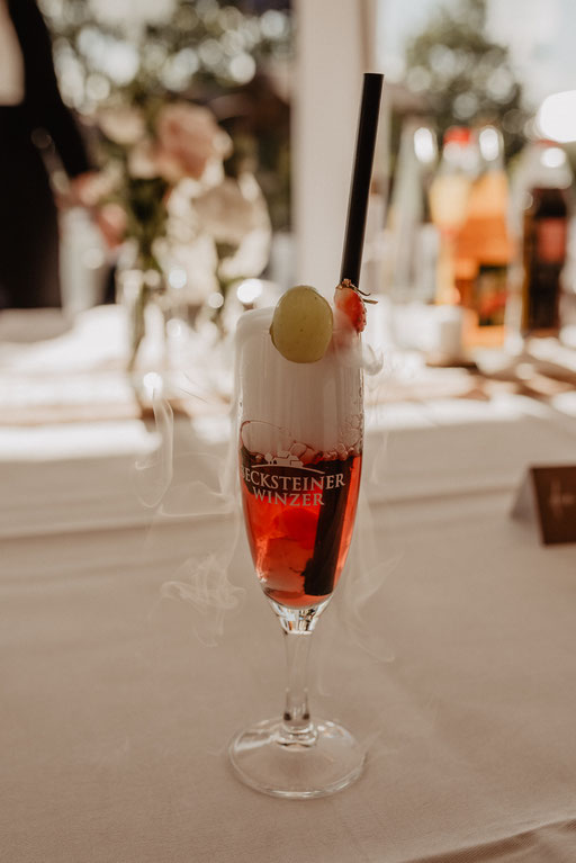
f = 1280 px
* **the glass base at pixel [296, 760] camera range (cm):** 56.7
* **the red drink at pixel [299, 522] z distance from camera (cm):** 55.9
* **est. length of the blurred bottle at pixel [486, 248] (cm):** 23.7
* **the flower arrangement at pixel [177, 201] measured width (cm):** 20.9
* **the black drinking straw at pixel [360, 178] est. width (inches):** 0.3
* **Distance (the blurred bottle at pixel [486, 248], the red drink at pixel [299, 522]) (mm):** 870
